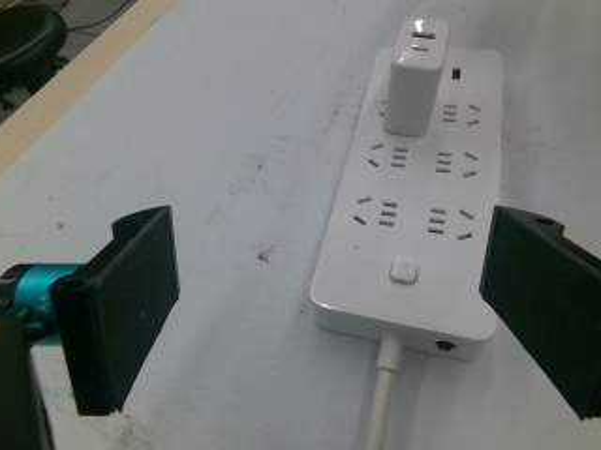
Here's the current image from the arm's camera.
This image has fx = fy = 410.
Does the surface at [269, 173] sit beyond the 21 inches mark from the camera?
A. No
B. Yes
A

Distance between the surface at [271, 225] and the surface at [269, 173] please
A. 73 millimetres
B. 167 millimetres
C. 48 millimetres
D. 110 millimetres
C

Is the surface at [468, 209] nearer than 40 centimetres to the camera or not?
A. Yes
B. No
A

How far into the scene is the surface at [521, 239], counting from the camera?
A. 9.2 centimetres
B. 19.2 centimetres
A

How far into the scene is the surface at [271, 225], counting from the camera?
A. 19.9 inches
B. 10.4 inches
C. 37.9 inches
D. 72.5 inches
B

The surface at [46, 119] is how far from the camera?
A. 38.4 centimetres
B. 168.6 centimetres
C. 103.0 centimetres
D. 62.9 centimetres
A

